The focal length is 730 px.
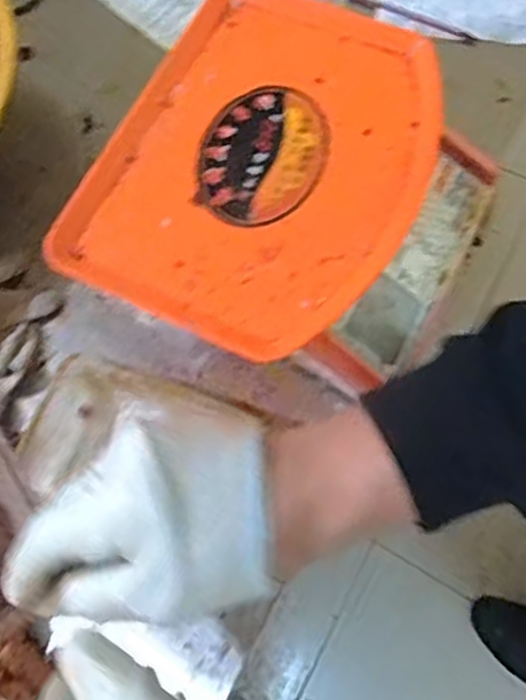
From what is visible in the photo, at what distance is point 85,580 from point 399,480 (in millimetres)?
145

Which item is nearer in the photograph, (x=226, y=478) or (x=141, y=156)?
(x=226, y=478)

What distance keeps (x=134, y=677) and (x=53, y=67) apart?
2.000 feet

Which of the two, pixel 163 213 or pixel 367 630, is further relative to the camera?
pixel 367 630

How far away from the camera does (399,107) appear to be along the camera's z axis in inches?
21.50

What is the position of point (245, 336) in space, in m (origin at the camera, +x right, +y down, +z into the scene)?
(-0.012, -0.012, 0.501)

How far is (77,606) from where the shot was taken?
1.149 ft

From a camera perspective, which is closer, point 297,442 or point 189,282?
point 297,442

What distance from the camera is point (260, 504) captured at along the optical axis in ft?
1.120

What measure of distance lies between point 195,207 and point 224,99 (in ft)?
0.329

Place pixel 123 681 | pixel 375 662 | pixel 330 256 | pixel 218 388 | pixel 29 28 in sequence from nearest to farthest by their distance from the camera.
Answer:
pixel 123 681, pixel 330 256, pixel 218 388, pixel 29 28, pixel 375 662

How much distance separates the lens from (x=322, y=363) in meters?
0.566

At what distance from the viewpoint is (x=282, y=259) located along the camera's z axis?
20.38 inches

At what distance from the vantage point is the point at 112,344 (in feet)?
2.106

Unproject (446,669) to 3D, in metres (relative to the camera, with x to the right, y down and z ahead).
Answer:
(0.307, 0.519, 1.332)

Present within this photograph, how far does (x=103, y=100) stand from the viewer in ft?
2.279

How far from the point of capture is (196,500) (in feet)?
1.077

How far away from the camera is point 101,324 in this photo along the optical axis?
0.645 meters

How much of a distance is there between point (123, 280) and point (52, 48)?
0.359 m

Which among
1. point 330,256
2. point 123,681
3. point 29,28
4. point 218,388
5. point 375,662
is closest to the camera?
point 123,681

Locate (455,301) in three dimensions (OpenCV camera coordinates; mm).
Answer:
(365, -96, 1380)

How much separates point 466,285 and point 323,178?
0.955 metres

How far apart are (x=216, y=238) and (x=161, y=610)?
270mm
